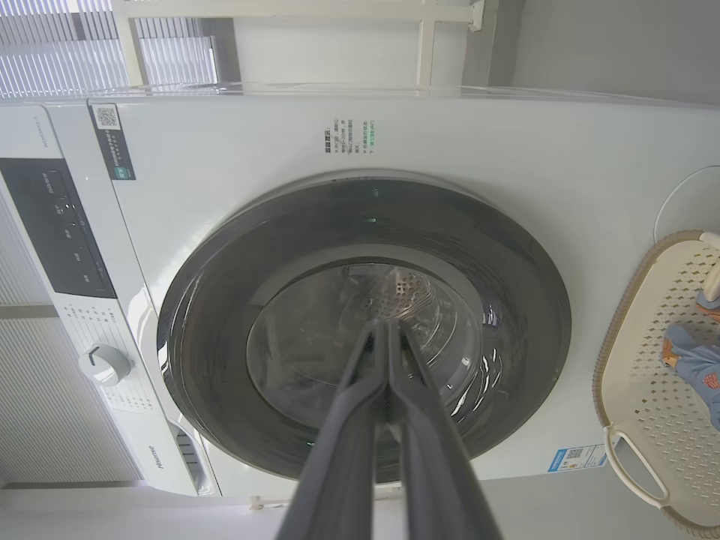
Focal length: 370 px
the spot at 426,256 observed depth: 0.350 m
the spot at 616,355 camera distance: 0.439 m
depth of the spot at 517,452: 0.545 m
